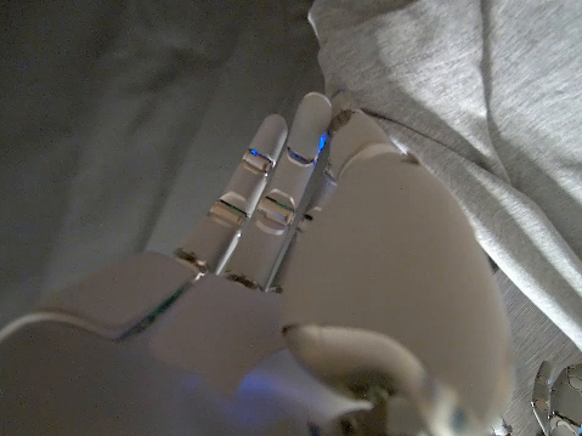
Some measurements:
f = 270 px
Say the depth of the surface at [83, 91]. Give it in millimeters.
I'd say 337 millimeters.
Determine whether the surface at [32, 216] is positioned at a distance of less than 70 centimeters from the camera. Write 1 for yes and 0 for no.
1
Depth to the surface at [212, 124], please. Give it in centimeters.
Close to 38.7 centimeters.
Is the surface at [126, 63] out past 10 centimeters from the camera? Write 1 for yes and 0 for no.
1
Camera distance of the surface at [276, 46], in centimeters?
Its depth is about 37.1 centimeters.
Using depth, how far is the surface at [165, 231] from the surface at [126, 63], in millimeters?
Somewhere around 210 millimeters.
